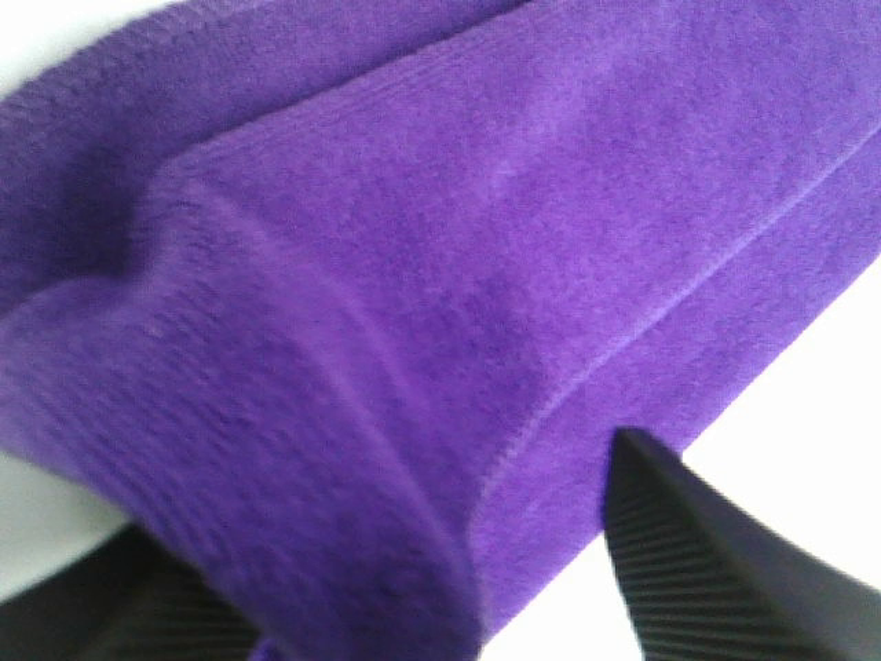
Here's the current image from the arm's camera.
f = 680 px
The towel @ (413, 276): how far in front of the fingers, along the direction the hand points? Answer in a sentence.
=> Moving straight along its axis, the tool tip reaches the level of the towel @ (413, 276) after 0.012m.
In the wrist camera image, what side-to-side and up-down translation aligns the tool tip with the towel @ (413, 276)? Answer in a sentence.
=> Depth aside, aligning with the towel @ (413, 276) needs a move of 0.004m to the left and 0.034m up.
